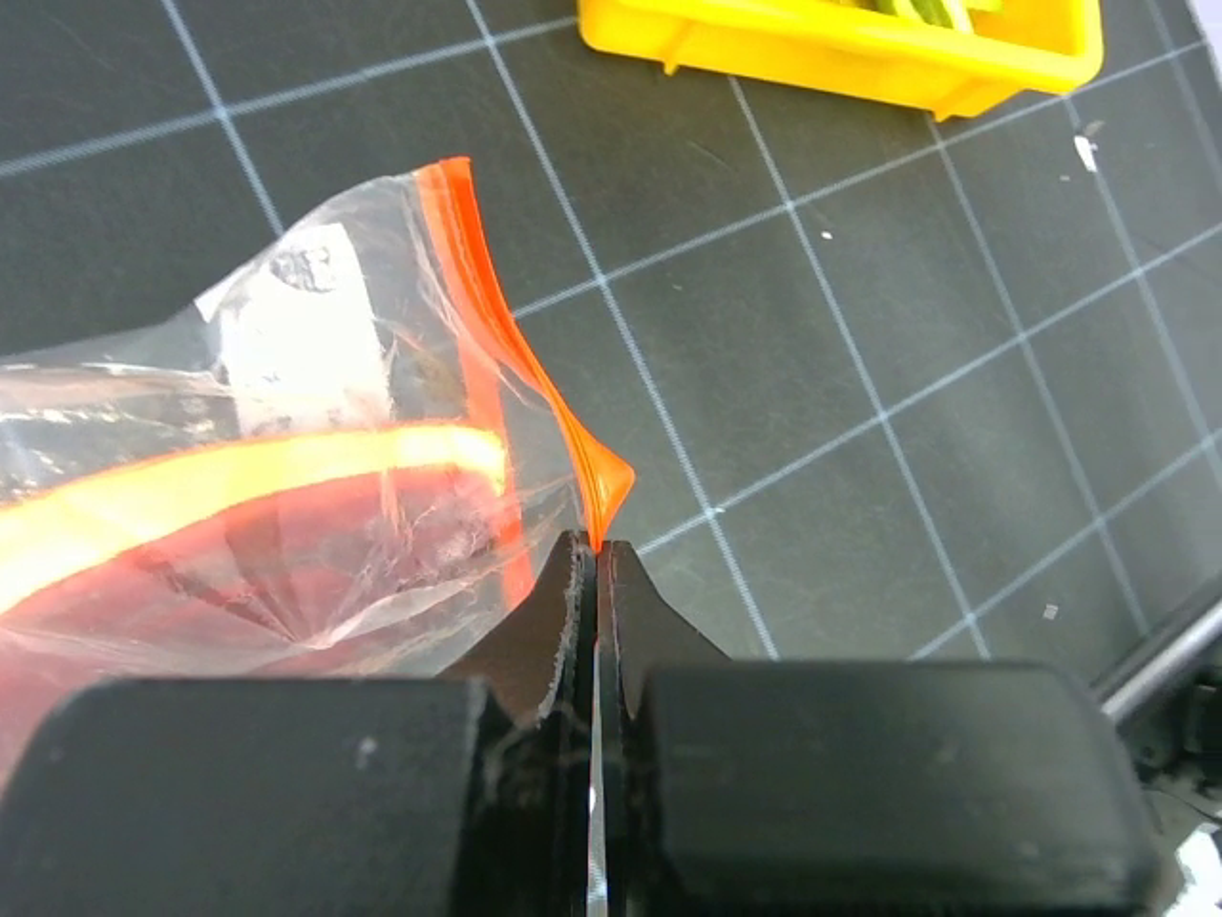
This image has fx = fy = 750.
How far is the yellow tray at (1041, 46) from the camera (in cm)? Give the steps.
Actual span ≈ 20.3 cm
Edges: (655, 60), (1100, 60)
Span in the image = 1100 − 655 = 445 px
Distance = focal length × actual span / span in the image = 750 × 20.3 / 445 = 34.2 cm
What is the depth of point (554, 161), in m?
0.310
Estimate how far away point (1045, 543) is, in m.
0.384
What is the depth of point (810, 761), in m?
0.032
